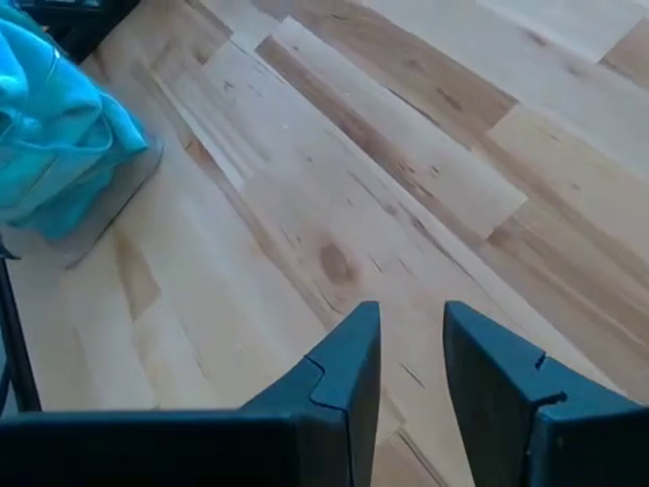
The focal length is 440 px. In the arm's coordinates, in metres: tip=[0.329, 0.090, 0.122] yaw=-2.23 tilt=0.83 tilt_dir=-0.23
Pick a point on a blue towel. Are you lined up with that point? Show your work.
Blue towel: pixel (30, 122)
Going straight down, the gripper lands at: (506, 369)
Error right in the image ~ -0.283 m
Error up in the image ~ 0.164 m
Image right, in the arm's axes = (cos(yaw), sin(yaw)) = (cos(-2.23), sin(-2.23)) = (-0.612, -0.790)
Image up, in the arm's axes = (-sin(yaw), cos(yaw)) = (0.790, -0.612)
Move = error right * image right + error up * image up = -0.283 * (-0.612, -0.790) + 0.164 * (0.790, -0.612) = (0.303, 0.123) m
Target = tip + move = (0.329, 0.090) + (0.303, 0.123) = (0.632, 0.213) m
Distance to move = sqrt(0.303**2 + 0.123**2) = 0.327 m
Lined up (within 0.02 m)? 0.327 >= 0.02, so no
